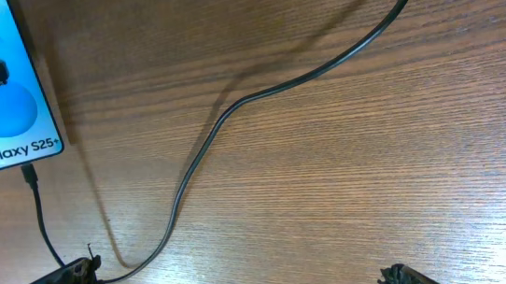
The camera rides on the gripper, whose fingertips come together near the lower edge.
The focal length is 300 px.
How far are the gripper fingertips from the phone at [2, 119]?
30.2 centimeters, roughly.
